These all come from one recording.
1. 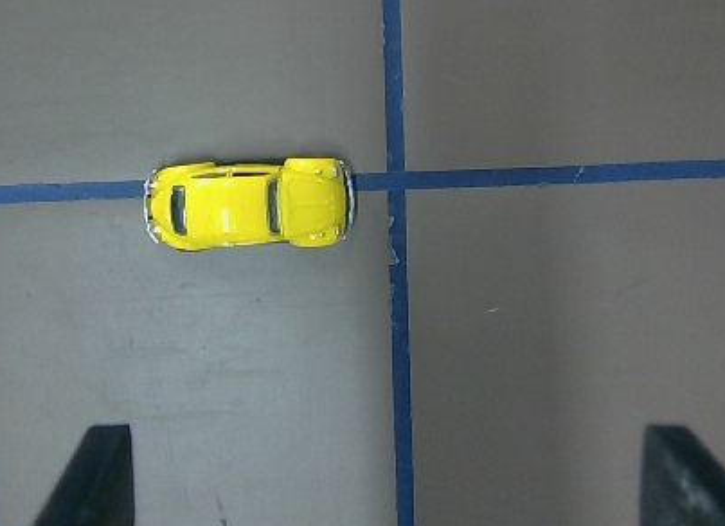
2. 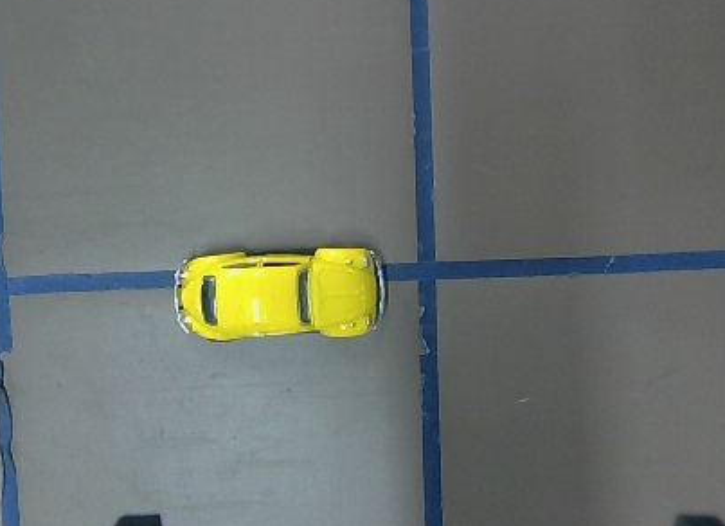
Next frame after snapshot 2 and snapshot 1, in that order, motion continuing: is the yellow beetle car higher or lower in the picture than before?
higher

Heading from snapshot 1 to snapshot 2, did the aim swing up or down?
up

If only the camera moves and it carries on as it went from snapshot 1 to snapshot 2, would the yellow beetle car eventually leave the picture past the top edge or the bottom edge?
the bottom edge

